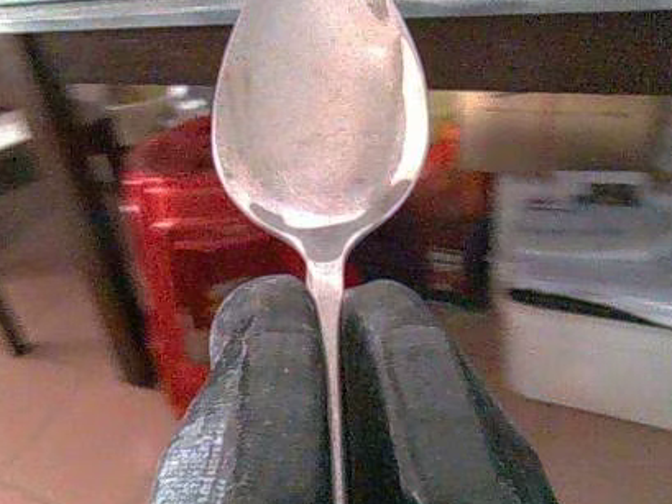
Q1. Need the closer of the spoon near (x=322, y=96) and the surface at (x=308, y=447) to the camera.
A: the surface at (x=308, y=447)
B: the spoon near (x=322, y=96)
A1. A

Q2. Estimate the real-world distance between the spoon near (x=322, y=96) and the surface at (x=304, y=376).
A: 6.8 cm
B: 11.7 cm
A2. A

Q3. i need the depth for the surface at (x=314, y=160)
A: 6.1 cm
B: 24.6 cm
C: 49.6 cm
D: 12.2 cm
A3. D

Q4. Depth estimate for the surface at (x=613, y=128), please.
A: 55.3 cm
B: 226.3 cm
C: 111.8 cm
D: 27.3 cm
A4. C

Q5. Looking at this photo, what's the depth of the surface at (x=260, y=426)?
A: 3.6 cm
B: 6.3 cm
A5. B

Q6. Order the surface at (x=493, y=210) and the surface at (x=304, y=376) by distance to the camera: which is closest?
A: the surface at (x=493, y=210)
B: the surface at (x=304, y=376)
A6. B

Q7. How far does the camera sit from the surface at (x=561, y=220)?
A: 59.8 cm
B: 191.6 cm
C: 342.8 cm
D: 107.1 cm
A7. D

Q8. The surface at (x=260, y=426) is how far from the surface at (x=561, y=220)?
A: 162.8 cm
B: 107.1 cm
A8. B

